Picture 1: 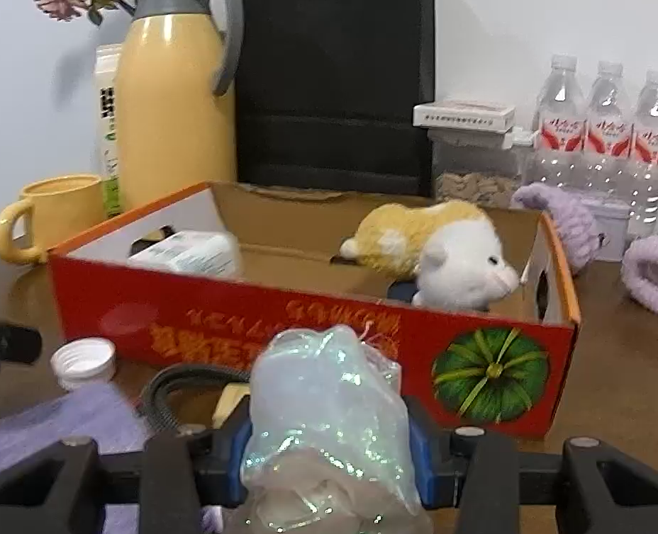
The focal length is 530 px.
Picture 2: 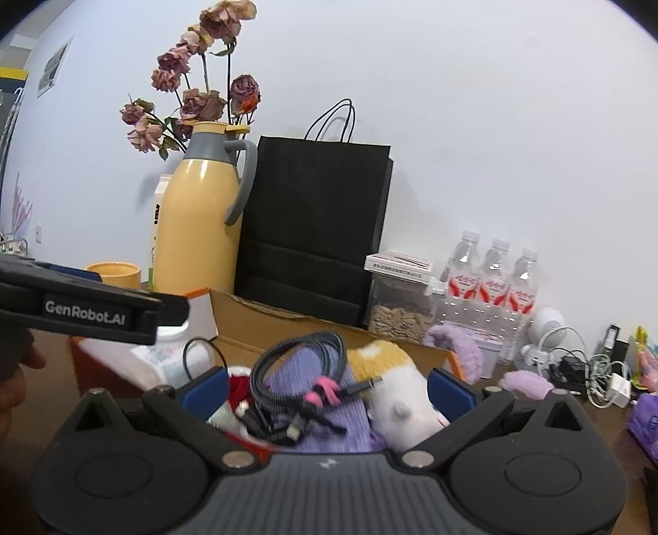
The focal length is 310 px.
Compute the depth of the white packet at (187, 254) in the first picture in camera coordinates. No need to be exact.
Around 348 mm.

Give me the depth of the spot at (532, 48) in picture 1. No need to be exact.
It's roughly 593 mm from the lens.

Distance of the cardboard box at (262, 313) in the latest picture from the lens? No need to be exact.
Roughly 378 mm from the viewpoint.

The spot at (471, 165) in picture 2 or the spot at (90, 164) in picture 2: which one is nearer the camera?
The spot at (471, 165) in picture 2, by the look of it.

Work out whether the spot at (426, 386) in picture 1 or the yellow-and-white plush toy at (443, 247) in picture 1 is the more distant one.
The yellow-and-white plush toy at (443, 247) in picture 1, by depth.

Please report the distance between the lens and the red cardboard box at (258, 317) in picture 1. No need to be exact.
Roughly 275 mm.

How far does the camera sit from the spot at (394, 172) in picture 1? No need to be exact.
The spot at (394, 172) in picture 1 sits about 594 mm away.

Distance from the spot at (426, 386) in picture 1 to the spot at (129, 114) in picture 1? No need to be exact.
roughly 428 mm

